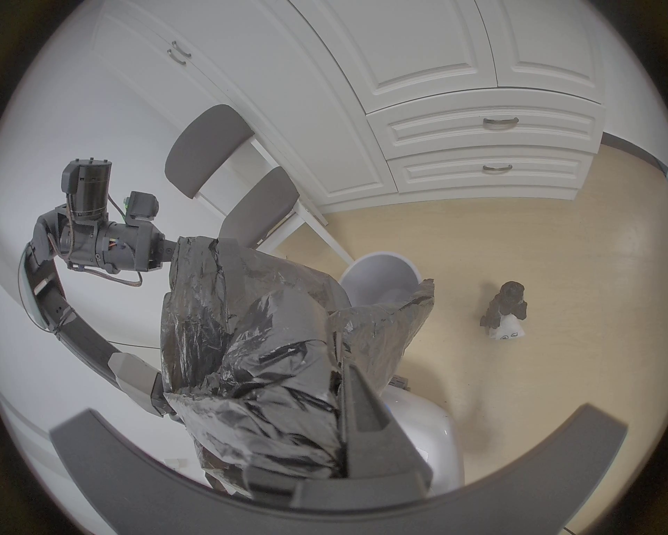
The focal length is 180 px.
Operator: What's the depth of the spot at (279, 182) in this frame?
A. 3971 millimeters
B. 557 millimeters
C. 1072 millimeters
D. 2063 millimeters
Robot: B. 557 millimeters
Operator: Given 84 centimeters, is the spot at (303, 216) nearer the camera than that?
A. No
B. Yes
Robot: B. Yes
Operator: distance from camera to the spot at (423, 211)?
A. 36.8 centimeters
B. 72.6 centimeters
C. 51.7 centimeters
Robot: B. 72.6 centimeters
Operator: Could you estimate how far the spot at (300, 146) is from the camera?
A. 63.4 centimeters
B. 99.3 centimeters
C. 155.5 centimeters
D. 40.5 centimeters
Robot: A. 63.4 centimeters
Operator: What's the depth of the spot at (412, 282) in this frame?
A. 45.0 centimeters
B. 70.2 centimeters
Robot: A. 45.0 centimeters
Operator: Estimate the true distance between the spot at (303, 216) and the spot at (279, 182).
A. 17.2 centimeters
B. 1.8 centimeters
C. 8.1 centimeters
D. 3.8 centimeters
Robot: A. 17.2 centimeters
